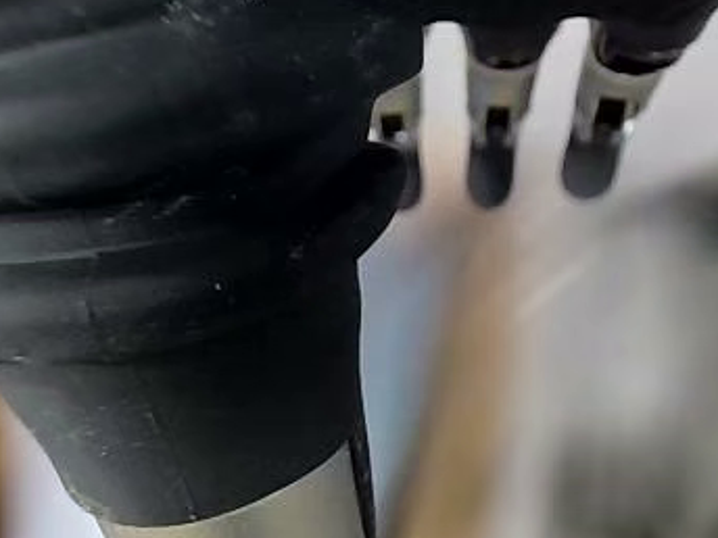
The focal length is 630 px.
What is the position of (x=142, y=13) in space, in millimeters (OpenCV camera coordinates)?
(-15, -18, 46)

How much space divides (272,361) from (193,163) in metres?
0.02

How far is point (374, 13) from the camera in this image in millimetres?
67

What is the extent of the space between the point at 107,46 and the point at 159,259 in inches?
0.68

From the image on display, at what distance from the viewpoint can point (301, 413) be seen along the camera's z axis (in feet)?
0.23

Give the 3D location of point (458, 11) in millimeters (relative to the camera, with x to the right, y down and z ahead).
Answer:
(15, -38, 93)

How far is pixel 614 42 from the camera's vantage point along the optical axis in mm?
110

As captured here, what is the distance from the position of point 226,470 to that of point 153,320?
0.02m

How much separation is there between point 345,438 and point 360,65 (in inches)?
1.70

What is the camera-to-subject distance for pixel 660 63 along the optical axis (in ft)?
0.41

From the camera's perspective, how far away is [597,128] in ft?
0.51

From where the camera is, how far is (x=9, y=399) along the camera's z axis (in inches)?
2.50

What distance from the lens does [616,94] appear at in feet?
0.46

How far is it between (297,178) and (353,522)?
0.144 ft

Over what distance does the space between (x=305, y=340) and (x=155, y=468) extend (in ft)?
0.07

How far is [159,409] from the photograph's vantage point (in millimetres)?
62

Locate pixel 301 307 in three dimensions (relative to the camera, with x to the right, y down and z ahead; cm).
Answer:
(-0.6, 0.4, 6.3)

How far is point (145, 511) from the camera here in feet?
0.23
